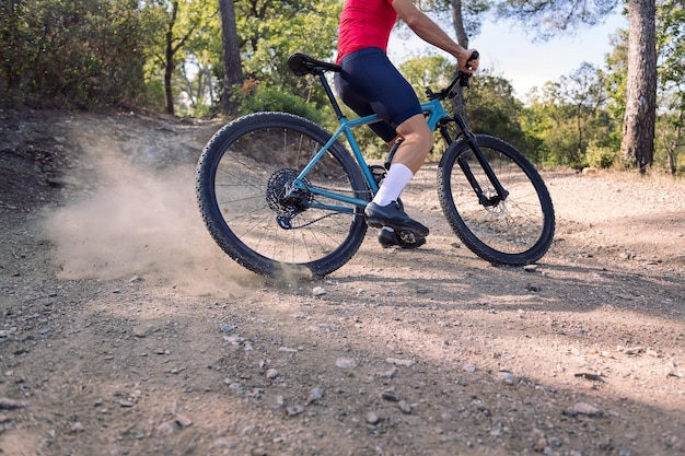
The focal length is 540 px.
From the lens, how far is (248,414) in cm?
190

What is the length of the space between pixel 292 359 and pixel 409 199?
19.0ft

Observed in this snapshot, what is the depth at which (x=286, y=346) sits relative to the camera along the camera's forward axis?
242 cm

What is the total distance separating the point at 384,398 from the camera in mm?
2035

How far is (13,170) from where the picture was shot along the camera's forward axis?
18.9 ft

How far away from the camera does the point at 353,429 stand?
72.7 inches

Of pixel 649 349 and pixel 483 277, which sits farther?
pixel 483 277

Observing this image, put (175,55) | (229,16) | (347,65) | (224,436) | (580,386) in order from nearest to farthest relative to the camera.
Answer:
(224,436) < (580,386) < (347,65) < (229,16) < (175,55)

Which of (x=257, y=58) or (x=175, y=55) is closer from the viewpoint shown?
(x=257, y=58)

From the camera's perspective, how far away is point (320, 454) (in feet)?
5.61

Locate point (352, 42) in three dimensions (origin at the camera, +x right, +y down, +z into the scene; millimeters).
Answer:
(65, -1171, 3377)

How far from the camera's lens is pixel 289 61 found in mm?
3467

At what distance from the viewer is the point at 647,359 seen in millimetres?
2441

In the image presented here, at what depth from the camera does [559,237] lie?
18.1ft

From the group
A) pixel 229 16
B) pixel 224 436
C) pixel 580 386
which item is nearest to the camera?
pixel 224 436

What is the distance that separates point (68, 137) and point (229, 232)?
4792mm

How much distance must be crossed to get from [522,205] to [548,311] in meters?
1.75

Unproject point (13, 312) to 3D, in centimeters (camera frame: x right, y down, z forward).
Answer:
(-168, 43, 275)

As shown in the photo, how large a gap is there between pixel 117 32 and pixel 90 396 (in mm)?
8329

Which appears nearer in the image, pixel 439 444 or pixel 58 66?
pixel 439 444

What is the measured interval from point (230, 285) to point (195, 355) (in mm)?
939

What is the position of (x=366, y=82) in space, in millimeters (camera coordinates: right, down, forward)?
(147, -908, 3350)

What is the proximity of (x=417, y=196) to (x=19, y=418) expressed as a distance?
684cm
